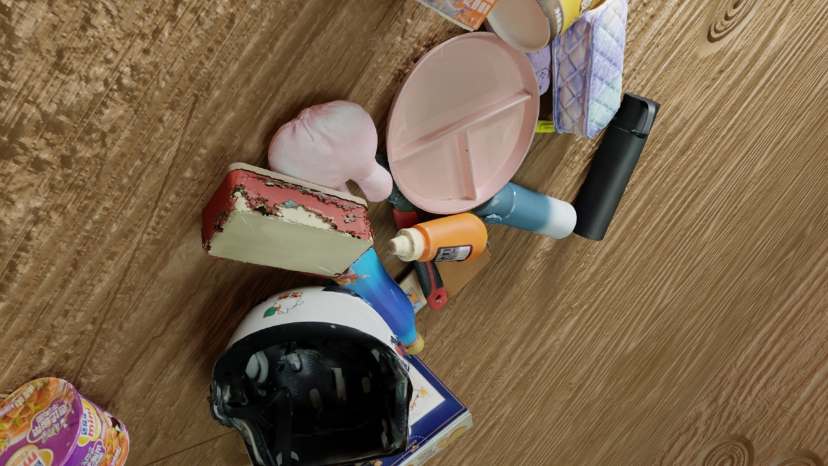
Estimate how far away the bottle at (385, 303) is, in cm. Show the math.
Opposite edges: (351, 265), (422, 347)
True size ~ 14.4 cm
Size in pixels = sqrt((422 - 351)**2 + (347 - 265)**2) = 108 px
Focal length ~ 590 px
Distance = focal length * true size / size in pixels = 590 * 14.4 / 108 = 78.7 cm
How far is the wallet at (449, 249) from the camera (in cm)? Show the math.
Opposite edges: (413, 226), (467, 282)
True size ~ 11.6 cm
Size in pixels = sqrt((467 - 413)**2 + (282 - 226)**2) = 78 px
Distance = focal length * true size / size in pixels = 590 * 11.6 / 78 = 87.7 cm
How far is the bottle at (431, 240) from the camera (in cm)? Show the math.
Opposite edges: (389, 251), (487, 232)
True size ~ 12.9 cm
Size in pixels = sqrt((487 - 389)**2 + (251 - 232)**2) = 100 px
Distance = focal length * true size / size in pixels = 590 * 12.9 / 100 = 76.1 cm
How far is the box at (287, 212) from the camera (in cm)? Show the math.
Opposite edges: (203, 208), (374, 242)
True size ~ 18.2 cm
Size in pixels = sqrt((374 - 203)**2 + (242 - 208)**2) = 174 px
Distance = focal length * true size / size in pixels = 590 * 18.2 / 174 = 61.7 cm
